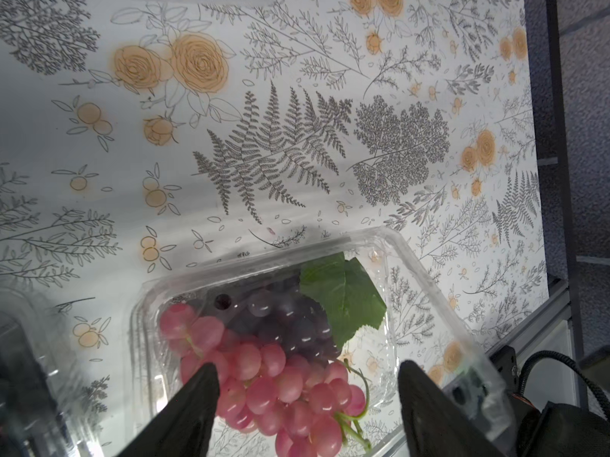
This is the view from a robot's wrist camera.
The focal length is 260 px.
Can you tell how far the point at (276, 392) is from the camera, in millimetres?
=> Roughly 149 mm.
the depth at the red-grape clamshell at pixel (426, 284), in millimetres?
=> That's 310 mm.
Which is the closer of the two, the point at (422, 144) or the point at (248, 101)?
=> The point at (248, 101) is nearer the lens.
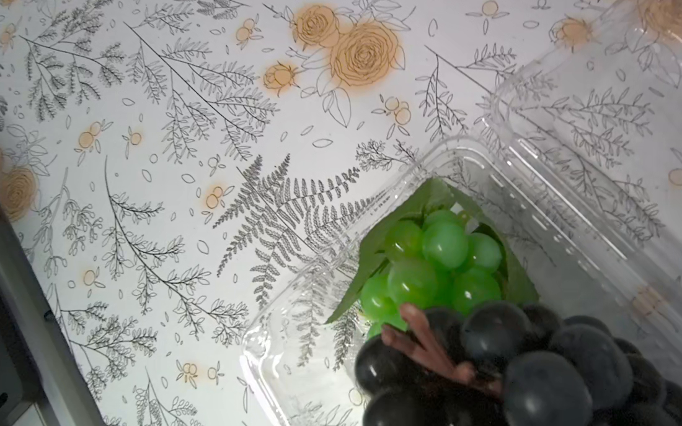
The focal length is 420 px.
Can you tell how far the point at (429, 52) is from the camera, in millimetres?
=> Roughly 242 mm.
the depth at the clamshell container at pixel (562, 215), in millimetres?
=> That's 194 mm.
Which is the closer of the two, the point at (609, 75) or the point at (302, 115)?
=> The point at (609, 75) is nearer the lens.
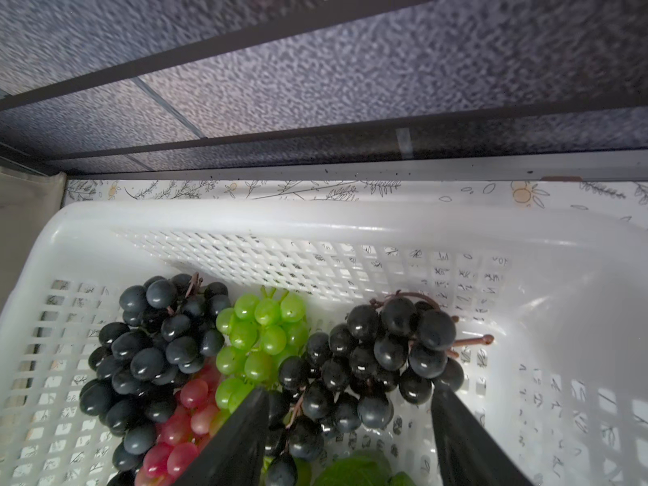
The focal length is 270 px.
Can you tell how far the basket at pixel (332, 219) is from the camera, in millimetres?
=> Roughly 122 mm.
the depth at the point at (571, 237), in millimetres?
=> That's 85 mm.
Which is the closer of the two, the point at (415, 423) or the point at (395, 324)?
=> The point at (395, 324) is nearer the lens.
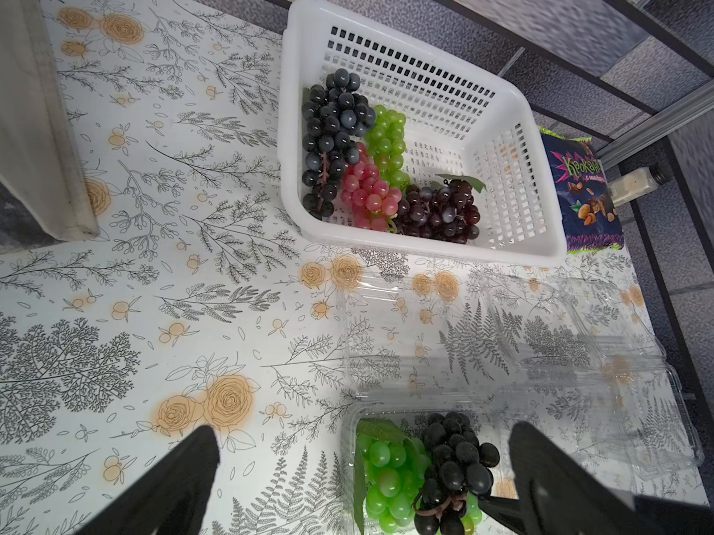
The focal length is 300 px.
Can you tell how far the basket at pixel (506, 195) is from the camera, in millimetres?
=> Roughly 433 mm.
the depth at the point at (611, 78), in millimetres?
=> That's 553 mm.
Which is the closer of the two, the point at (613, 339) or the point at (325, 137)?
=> The point at (325, 137) is nearer the lens.
